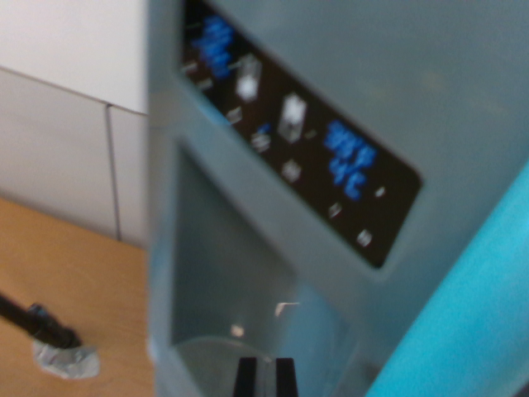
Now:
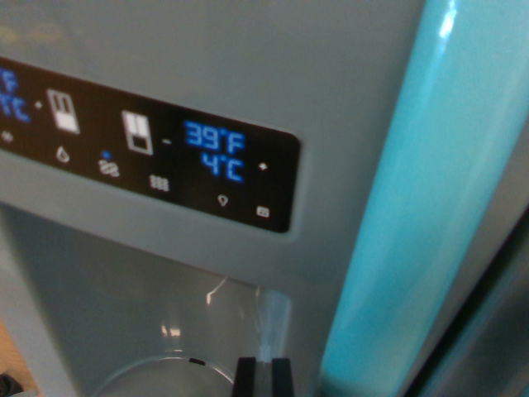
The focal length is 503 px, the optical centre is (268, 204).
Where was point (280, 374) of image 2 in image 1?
on the gripper
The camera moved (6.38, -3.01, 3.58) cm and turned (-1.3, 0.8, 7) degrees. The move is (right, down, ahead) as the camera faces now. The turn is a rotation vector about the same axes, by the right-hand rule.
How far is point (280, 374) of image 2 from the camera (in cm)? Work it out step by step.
Match in image 1: it moves with the camera, so can't triangulate
Depth ≈ 13.3 cm
